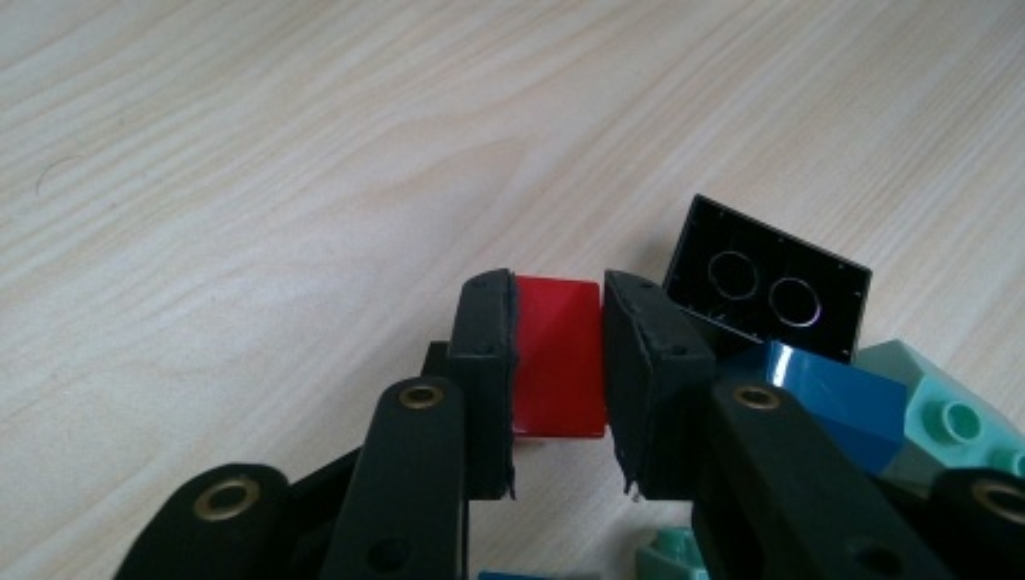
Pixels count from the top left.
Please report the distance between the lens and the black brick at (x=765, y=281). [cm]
12.9 cm.
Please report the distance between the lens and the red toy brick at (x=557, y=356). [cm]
10.6 cm.
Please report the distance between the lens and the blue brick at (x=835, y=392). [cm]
11.0 cm.
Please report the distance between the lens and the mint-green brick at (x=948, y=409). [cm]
11.1 cm.
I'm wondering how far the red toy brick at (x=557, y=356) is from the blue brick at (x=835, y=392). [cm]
6.0 cm.
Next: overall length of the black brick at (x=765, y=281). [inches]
1.9 in.
